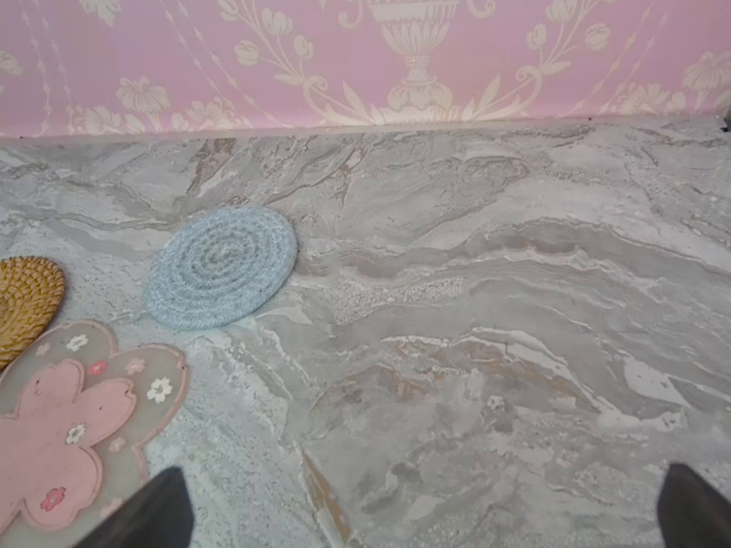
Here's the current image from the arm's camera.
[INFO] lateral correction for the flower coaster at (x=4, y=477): left
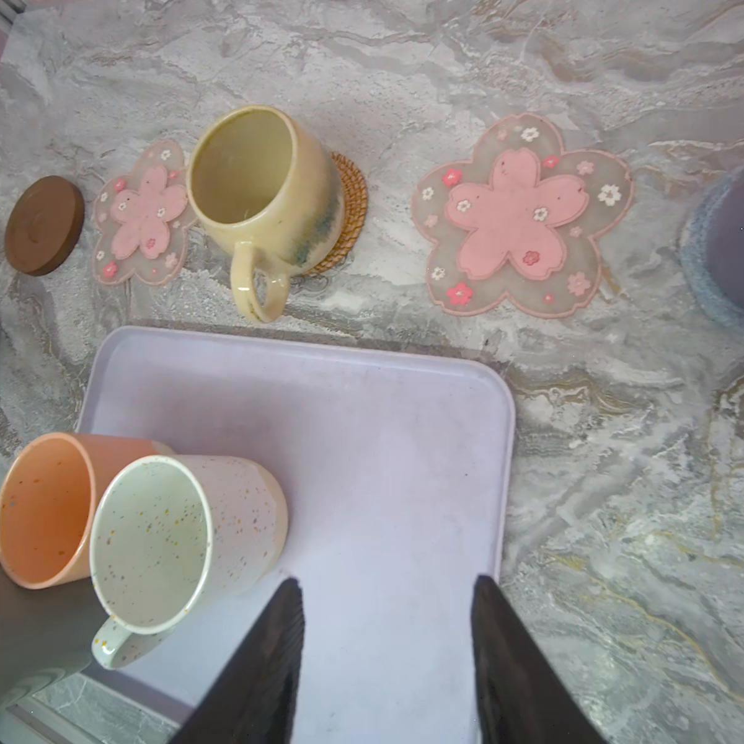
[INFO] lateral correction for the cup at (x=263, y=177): left
